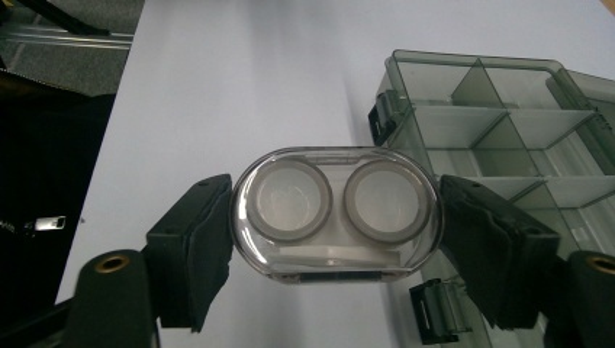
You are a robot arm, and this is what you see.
Question: I'd like the distance from the camera to the case at <334, 210>. Round it.
Answer: 8 cm.

Question: Compare the point at <129, 158> with the point at <521, 89>: which one is closer to the camera?
Answer: The point at <129, 158>.

Question: Which one is less deep in the scene, the point at <63, 192> or the point at <244, 154>?
Answer: The point at <244, 154>.

Question: Find which of the point at <184, 296> and the point at <417, 110> lies farther from the camera.
Answer: The point at <417, 110>.

